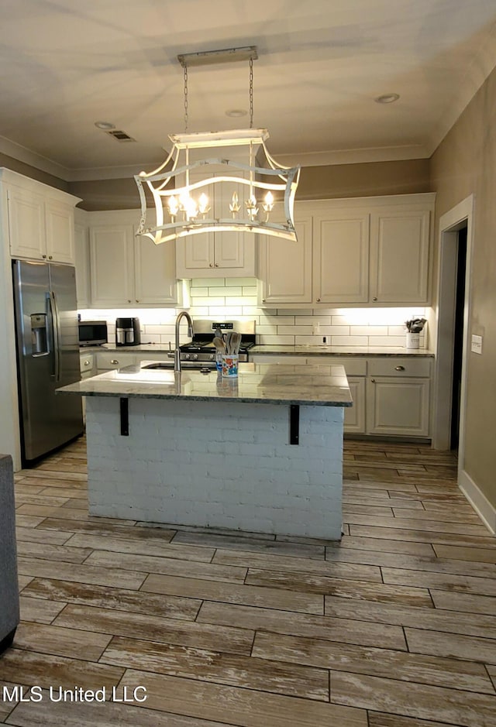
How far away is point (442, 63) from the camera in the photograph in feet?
9.78

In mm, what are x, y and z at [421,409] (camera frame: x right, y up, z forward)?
(1659, -438, 4445)

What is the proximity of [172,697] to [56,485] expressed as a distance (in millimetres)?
2289

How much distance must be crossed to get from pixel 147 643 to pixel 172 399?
3.69ft

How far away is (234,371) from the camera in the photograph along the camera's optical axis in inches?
118

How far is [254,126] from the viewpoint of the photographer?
13.5 feet

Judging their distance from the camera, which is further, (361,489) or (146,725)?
(361,489)

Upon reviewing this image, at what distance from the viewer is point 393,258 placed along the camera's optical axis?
4.57 m

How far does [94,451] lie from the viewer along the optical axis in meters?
2.95

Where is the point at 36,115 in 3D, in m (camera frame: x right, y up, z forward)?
(-1.71, 2.00, 3.75)

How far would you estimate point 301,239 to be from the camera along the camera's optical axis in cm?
471

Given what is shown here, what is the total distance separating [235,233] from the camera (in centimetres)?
467

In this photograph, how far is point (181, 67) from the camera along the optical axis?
3.03 metres

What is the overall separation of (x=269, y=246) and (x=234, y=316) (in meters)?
0.87

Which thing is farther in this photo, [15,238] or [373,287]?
[373,287]

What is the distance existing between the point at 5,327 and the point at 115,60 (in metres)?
2.12

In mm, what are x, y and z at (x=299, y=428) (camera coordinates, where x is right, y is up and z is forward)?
(295, -373, 2656)

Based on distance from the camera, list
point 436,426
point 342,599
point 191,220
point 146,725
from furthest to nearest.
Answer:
point 436,426
point 191,220
point 342,599
point 146,725

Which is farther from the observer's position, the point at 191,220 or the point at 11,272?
the point at 11,272

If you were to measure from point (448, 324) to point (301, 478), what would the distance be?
237cm

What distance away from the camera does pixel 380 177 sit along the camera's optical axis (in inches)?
187

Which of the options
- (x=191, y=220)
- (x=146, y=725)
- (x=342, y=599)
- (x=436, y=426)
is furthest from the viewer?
(x=436, y=426)

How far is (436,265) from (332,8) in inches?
97.7
